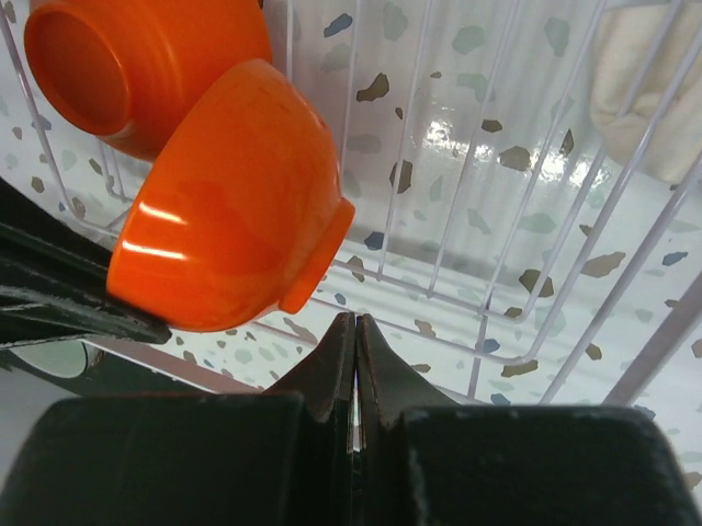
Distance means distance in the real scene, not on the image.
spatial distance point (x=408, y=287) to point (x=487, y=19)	6.0 in
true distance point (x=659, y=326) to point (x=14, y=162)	18.3 in
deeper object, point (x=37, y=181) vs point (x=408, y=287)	point (x=37, y=181)
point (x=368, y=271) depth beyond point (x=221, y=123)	6.0 in
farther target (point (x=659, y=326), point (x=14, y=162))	point (x=14, y=162)
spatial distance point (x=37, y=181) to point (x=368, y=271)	11.0 in
